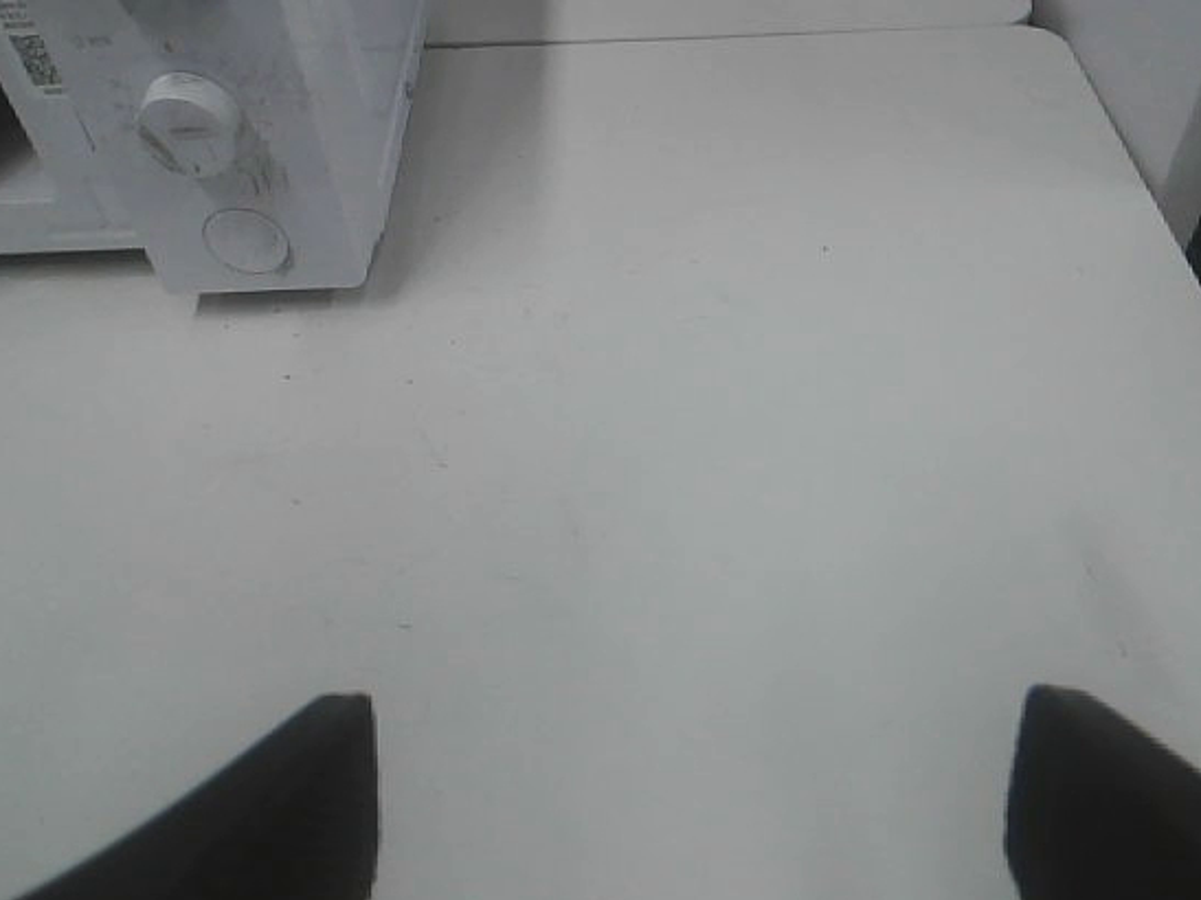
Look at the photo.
how wide would u say the round button at (247, 240) is
A) 6.3 inches
B) 3.0 inches
C) 1.4 inches
C)
From where this photo was taken, how far away is the round button at (247, 240)?
A) 35.2 inches
B) 19.4 inches
B)
What's the camera depth reading for the microwave at (218, 137)?
A) 30.6 inches
B) 9.7 inches
C) 17.3 inches
D) 5.5 inches
C)
